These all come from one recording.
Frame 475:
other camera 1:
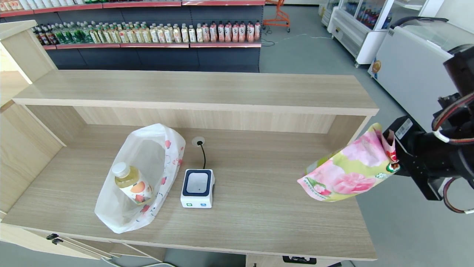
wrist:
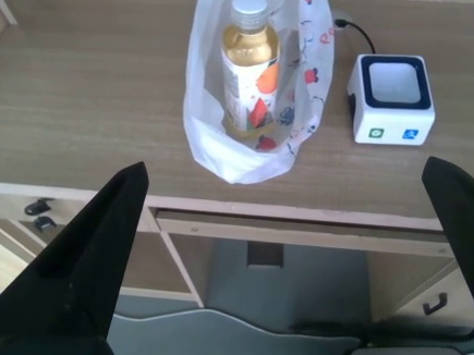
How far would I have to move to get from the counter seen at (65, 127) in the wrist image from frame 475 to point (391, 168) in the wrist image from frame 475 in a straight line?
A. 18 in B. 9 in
A. 18 in
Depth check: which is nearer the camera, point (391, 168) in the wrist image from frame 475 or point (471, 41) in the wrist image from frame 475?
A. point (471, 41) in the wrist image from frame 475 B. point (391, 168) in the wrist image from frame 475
B. point (391, 168) in the wrist image from frame 475
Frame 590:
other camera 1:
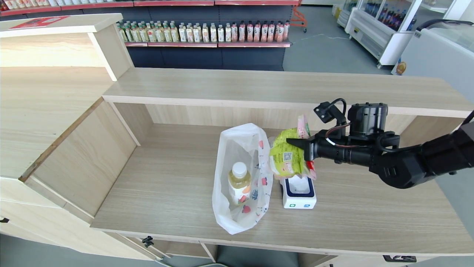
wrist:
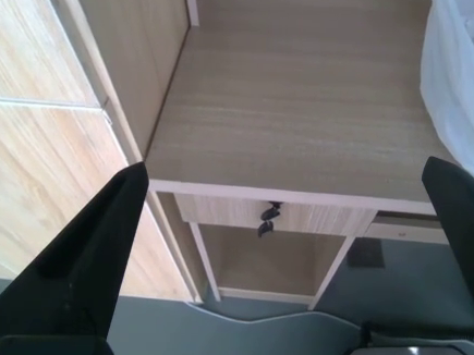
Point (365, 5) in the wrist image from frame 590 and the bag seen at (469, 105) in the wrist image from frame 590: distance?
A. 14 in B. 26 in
A. 14 in
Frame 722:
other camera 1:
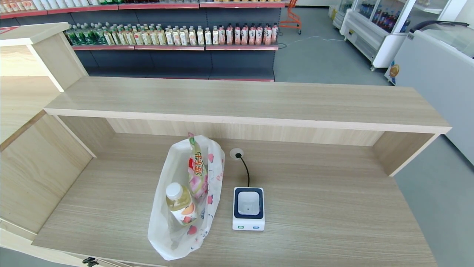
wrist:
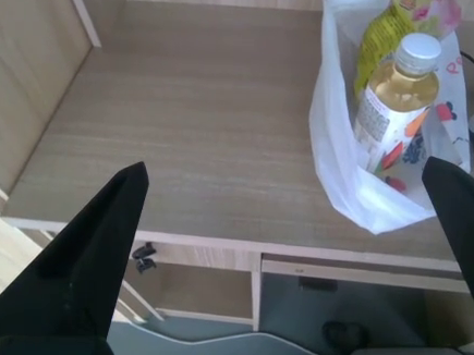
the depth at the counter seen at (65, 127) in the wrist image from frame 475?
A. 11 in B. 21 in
B. 21 in
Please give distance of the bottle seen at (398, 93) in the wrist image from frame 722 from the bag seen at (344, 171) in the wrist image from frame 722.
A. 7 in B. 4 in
B. 4 in
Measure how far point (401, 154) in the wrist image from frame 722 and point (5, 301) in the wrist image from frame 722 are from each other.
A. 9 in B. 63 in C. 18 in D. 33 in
C. 18 in
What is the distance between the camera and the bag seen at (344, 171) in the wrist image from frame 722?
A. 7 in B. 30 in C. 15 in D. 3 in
C. 15 in
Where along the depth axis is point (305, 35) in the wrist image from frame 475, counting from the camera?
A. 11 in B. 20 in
B. 20 in
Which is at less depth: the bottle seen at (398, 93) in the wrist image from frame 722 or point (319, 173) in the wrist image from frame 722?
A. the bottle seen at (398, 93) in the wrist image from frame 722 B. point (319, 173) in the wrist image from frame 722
A. the bottle seen at (398, 93) in the wrist image from frame 722
